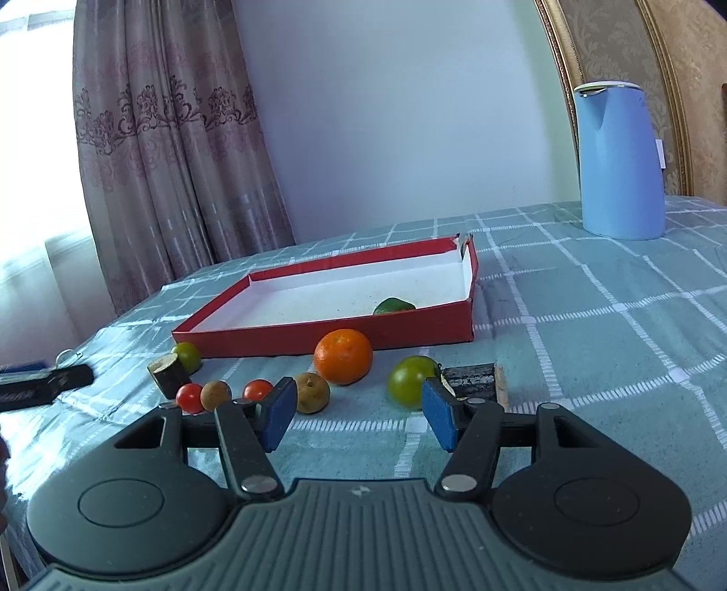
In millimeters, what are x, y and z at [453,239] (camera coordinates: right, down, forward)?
(118, -80, 412)

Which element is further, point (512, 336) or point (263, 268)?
point (263, 268)

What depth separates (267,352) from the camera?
0.312 m

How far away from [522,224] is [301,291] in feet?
1.255

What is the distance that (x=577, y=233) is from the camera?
1.408ft

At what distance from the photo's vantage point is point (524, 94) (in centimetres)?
85.8

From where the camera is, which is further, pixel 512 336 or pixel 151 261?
pixel 151 261

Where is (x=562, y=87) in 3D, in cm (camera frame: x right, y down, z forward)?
(59.3, -62.8, 71.2)

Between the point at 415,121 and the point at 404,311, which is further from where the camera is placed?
the point at 415,121

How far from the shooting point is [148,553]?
3.3 cm

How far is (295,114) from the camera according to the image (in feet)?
4.160

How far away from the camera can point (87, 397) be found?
307 mm

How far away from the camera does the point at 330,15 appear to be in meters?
0.997

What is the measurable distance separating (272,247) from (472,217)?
40.93 inches

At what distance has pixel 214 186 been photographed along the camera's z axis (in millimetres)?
1149

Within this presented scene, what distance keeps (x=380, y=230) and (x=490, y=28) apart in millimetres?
854

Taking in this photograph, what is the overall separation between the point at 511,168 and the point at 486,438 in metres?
1.148

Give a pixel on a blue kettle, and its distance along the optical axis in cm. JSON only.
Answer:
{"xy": [618, 159], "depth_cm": 33.9}

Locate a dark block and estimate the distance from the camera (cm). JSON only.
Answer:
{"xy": [472, 378], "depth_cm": 17.1}
